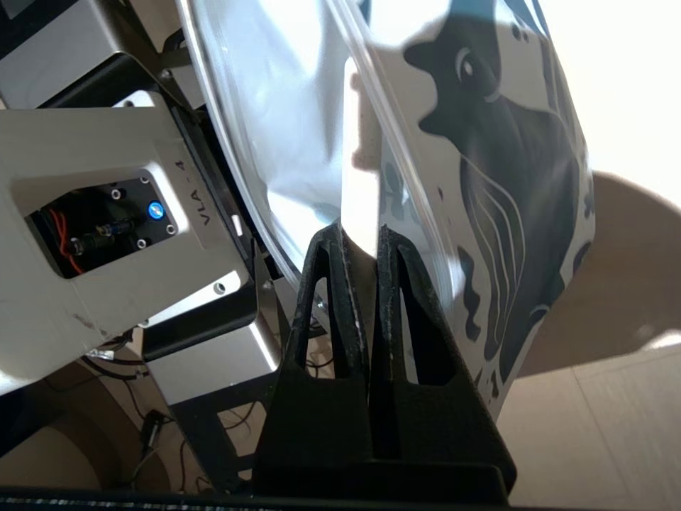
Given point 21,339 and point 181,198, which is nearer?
point 21,339

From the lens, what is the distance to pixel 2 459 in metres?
1.219

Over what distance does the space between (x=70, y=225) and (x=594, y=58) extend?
418mm

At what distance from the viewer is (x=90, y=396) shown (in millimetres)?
1447

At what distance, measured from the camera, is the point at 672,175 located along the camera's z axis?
183mm

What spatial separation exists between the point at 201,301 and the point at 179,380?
90mm

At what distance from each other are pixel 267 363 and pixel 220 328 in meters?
0.055

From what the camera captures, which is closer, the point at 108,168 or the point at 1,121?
the point at 1,121

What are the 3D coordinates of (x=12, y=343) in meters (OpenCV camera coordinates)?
(-0.151, 0.040, 0.203)

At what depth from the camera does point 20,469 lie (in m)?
1.235

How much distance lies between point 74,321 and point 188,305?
0.196 metres

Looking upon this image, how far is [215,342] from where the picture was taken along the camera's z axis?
0.427 meters

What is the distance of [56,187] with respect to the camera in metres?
0.273

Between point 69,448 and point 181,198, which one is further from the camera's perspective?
point 69,448

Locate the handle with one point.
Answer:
(360,177)

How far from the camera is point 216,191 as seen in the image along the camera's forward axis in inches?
16.55

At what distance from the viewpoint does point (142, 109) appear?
369 mm

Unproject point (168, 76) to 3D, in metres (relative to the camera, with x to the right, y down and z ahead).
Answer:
(-0.158, -0.164, 0.413)
